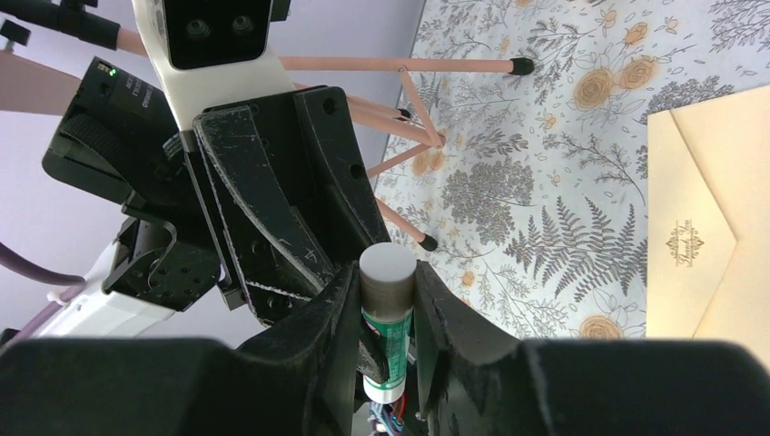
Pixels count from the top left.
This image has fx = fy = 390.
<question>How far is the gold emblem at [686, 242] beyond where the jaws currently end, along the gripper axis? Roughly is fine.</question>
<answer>10 cm.</answer>
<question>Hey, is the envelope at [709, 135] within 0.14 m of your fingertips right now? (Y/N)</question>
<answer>N.</answer>
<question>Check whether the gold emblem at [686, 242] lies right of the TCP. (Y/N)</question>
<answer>Y.</answer>
